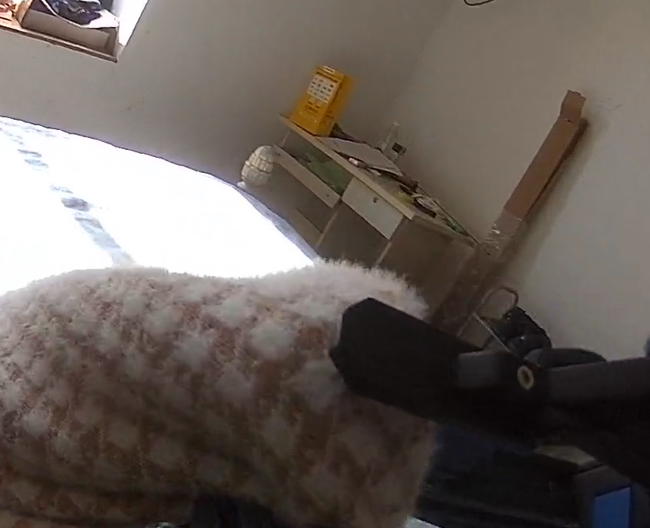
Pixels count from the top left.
what depth is the surface at column 352, row 131 at
Give it in m.
Answer:
About 2.45 m
How far is the surface at column 529, row 277 from where the picture was taken? Give it in m.
Answer:
About 2.08 m
Estimate how far from the lens the surface at column 124, row 105 is. Give it in m.
Answer:
About 1.93 m
how much farther is the surface at column 316, row 159 compared to the surface at column 119, row 158
Give it in m.
Answer:
About 0.83 m
